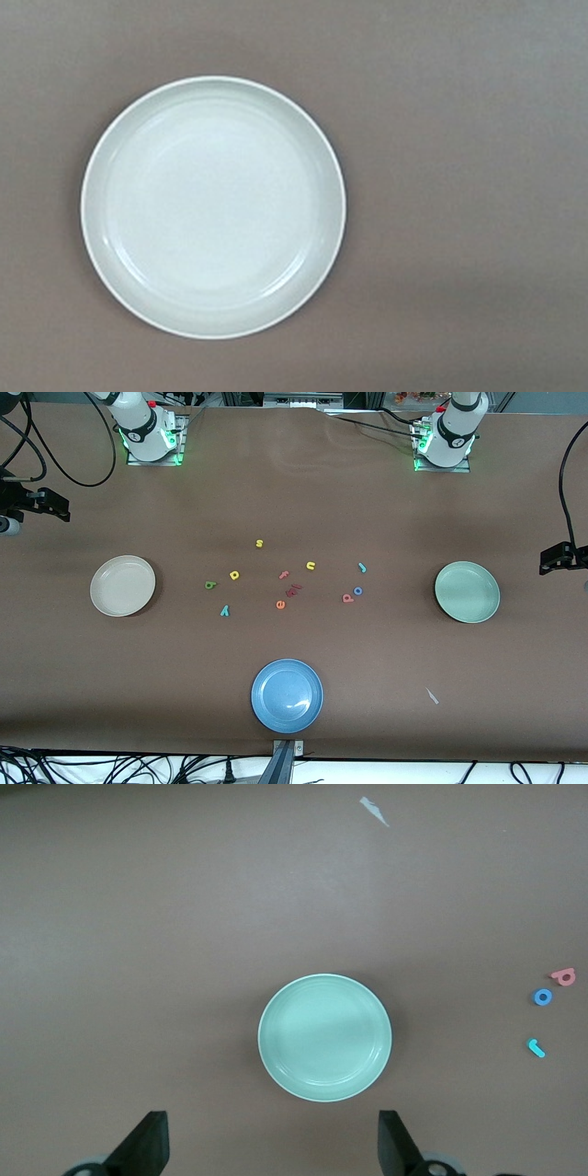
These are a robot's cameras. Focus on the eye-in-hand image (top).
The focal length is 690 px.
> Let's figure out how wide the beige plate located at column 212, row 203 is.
0.200 metres
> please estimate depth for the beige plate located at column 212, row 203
0.529 metres
